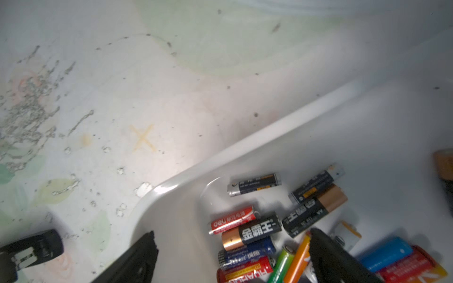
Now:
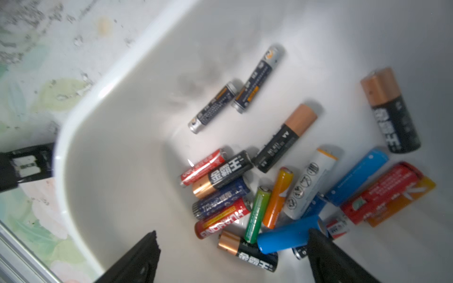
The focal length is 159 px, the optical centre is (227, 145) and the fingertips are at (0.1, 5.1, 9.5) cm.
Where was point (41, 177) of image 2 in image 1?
[38, 263]
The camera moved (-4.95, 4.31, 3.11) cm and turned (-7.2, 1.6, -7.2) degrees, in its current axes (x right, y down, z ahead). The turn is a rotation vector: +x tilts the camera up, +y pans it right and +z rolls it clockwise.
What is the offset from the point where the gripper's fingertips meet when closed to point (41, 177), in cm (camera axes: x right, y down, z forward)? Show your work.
Same point in image 1: (38, 263)
Lens distortion: small, but non-square pixels can throw off triangulation
Estimated depth ≈ 14.7 cm
Right of the camera ≈ -17.3 cm
Down from the camera ≈ 2.8 cm
Offset = (right, down, depth) − fingertips = (-17.3, 2.8, 14.7) − (0.1, 5.1, 9.5) = (-17.4, -2.3, 5.2) cm
If I closed now, would that point be between the fingertips? no
